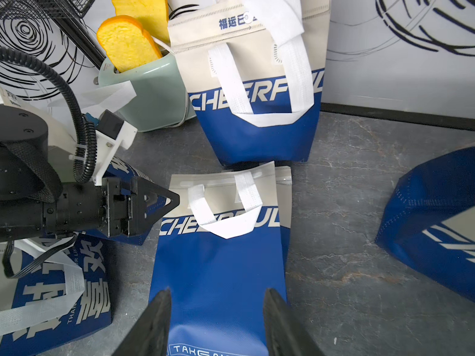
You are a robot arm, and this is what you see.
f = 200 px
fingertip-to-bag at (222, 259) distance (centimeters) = 18.3
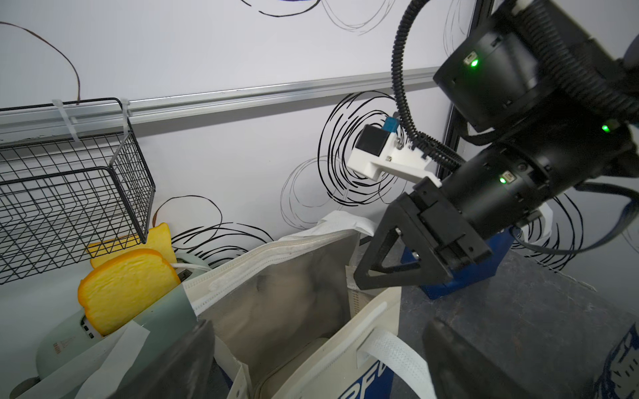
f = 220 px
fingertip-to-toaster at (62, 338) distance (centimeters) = 41.8
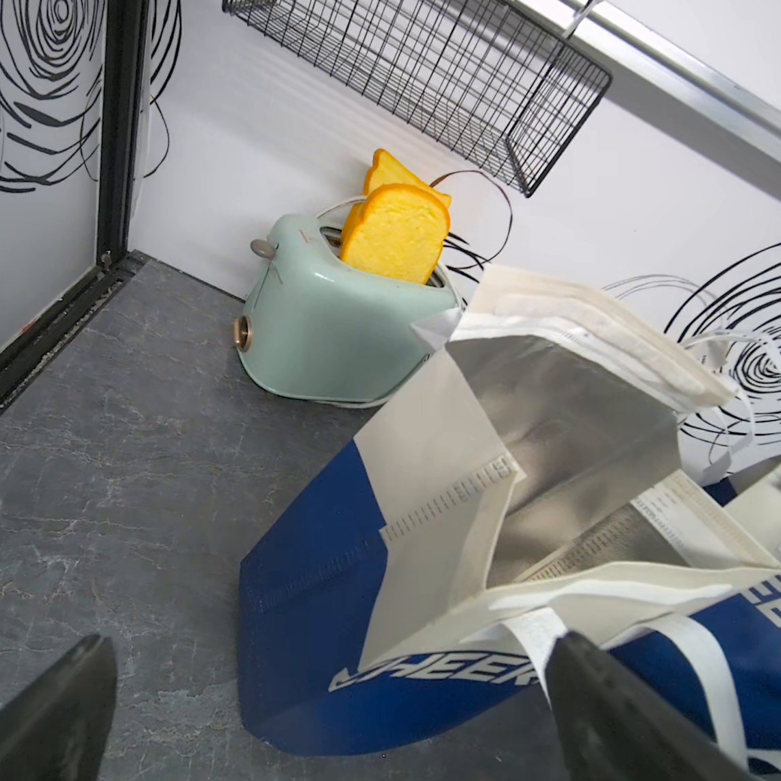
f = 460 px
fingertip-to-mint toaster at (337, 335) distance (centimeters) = 40.0
